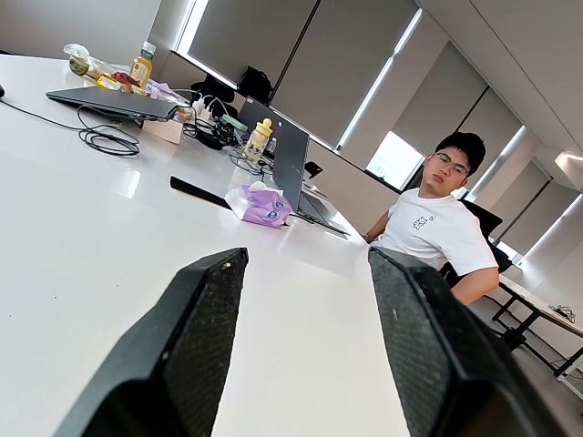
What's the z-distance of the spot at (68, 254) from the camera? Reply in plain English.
The distance from the camera to the spot at (68, 254) comes out to 27.3 centimetres.
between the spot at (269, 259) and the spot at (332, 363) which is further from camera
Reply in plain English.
Between the spot at (269, 259) and the spot at (332, 363), the one lying at greater depth is the spot at (269, 259).
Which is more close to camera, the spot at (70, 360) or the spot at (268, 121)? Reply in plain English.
Of the spot at (70, 360) and the spot at (268, 121), the shallower in depth is the spot at (70, 360).
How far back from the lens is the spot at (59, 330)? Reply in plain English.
The depth of the spot at (59, 330) is 20.9 centimetres.
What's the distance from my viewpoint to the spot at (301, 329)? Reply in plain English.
From the lens, the spot at (301, 329) is about 37.9 centimetres away.
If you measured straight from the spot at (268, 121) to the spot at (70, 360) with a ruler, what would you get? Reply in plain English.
In the real scene, the spot at (268, 121) and the spot at (70, 360) are separated by 113.5 centimetres, point to point.
